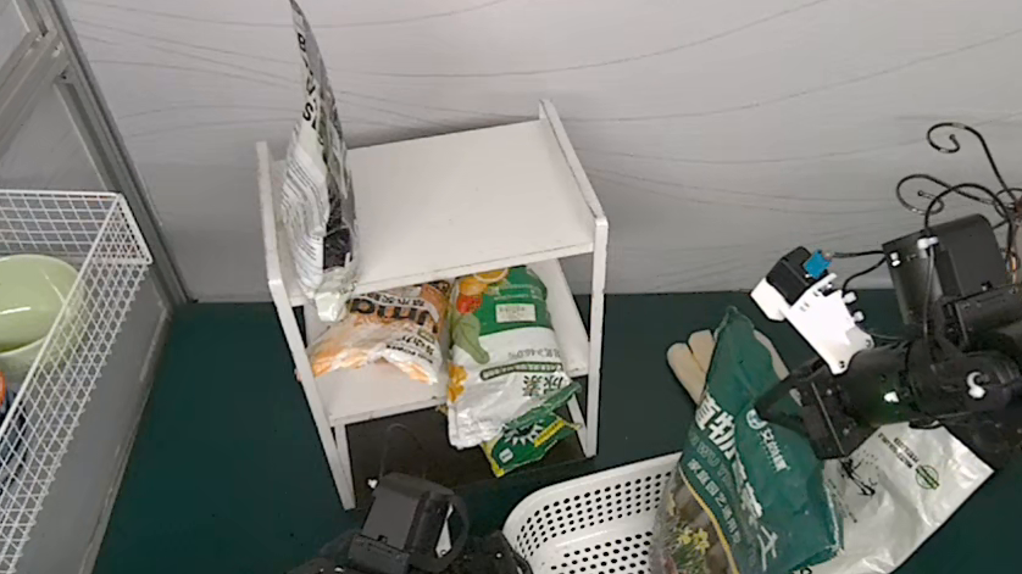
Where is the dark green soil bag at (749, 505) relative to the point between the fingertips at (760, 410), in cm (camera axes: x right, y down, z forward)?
-1.2, 7.7, -1.3
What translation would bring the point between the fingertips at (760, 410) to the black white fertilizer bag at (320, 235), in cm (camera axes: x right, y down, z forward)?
-35.1, -13.7, -5.2
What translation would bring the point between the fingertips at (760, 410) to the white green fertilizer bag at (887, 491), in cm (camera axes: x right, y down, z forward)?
13.4, 7.8, 8.2
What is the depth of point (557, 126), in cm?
87.8
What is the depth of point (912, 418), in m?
0.617
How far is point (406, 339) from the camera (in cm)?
84.8
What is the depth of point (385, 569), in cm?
70.7
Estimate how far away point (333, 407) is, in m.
0.897
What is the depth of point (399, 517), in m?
0.706
